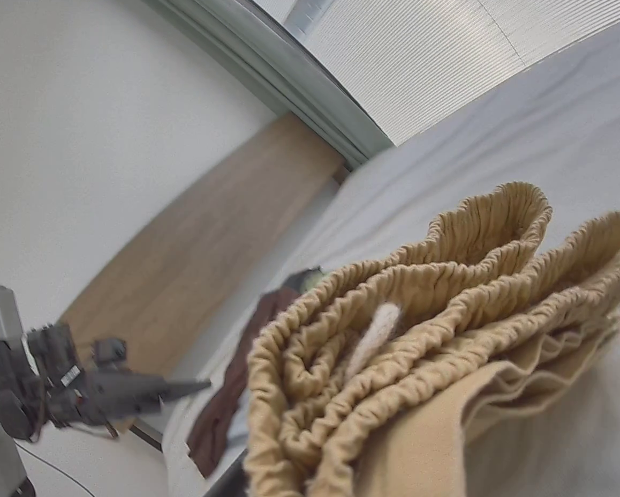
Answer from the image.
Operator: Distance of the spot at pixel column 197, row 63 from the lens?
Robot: 126.8cm.
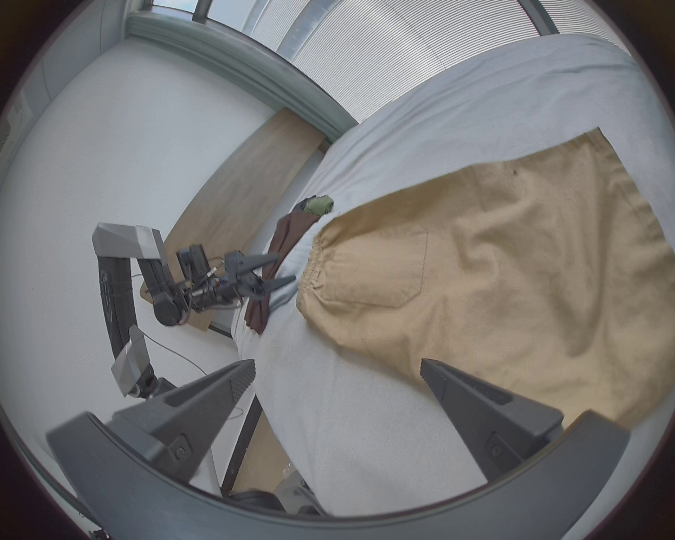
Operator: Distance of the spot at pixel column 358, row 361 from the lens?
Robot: 20.5cm.
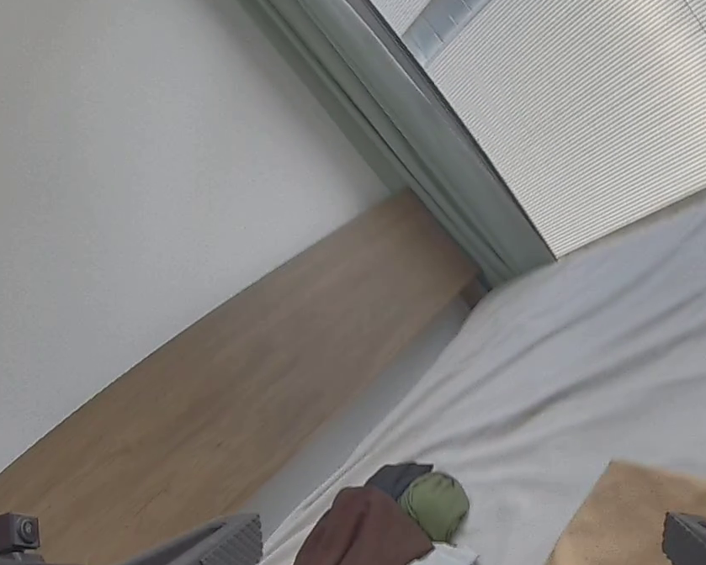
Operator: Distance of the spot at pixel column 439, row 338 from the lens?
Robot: 138.2cm.
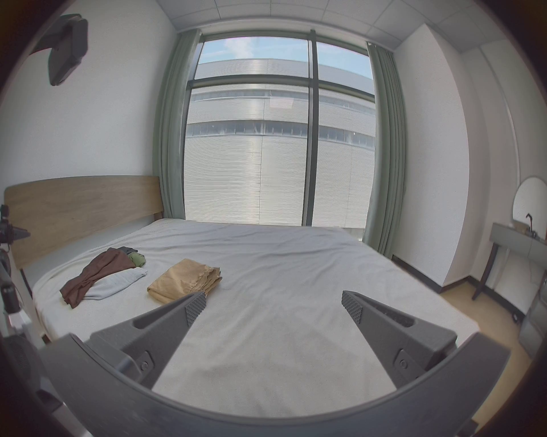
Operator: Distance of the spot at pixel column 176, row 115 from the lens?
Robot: 117.2cm.
